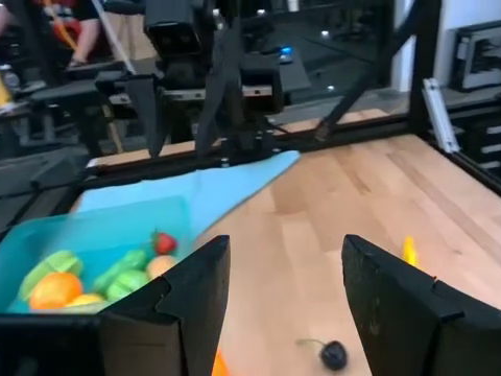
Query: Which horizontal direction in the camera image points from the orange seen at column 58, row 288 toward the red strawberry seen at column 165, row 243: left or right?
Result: right
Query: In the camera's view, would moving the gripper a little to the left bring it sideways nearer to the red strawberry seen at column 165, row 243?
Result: yes
